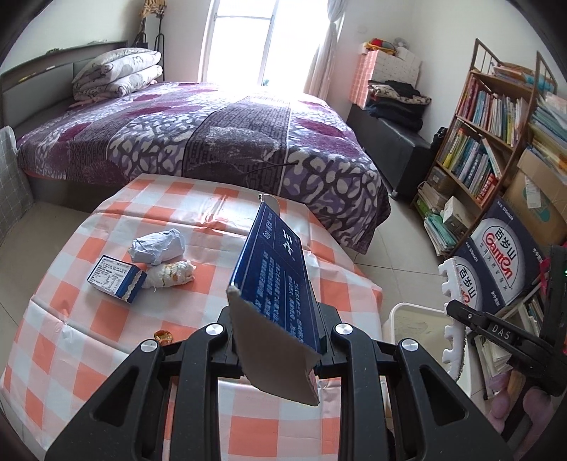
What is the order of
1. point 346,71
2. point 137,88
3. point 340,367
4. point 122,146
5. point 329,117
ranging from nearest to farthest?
1. point 340,367
2. point 122,146
3. point 329,117
4. point 137,88
5. point 346,71

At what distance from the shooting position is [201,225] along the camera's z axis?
14.89 inches

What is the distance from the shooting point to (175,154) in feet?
1.632

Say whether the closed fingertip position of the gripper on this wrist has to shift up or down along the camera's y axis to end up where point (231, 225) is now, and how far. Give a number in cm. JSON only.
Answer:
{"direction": "up", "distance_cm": 5.2}

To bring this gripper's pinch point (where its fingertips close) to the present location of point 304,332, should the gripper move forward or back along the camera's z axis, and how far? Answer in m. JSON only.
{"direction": "back", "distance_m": 0.062}

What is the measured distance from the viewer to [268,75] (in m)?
2.012

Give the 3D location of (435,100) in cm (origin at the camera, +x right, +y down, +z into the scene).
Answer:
(125.2, -107.4, 116.3)

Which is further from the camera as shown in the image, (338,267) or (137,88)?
(137,88)

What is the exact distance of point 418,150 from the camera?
0.958 meters

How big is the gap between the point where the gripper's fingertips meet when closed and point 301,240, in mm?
293

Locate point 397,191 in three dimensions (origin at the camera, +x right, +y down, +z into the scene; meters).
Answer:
(0.715, -0.262, 1.163)

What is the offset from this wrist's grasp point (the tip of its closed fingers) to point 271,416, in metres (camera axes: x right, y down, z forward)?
(-0.009, 0.183, 0.065)

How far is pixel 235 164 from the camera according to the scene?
0.510 meters

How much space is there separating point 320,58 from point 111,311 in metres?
2.488

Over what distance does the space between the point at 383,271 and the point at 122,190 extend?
89.7 centimetres

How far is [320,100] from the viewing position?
148.1cm

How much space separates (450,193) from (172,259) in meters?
1.333

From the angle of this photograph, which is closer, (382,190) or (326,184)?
(326,184)

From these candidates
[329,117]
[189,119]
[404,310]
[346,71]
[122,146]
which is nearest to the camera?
[404,310]

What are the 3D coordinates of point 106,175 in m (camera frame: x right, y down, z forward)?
(-0.551, -0.189, 0.516)

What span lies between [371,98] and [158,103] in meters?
1.579

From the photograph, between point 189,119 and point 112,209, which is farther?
point 189,119

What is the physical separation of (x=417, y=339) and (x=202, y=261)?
1.689 ft

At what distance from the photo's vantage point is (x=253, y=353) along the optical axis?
61 mm

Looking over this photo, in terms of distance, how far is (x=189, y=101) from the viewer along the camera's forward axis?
2.700 feet

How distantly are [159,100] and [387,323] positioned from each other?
1283 mm

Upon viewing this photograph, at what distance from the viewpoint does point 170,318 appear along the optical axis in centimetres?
26.1
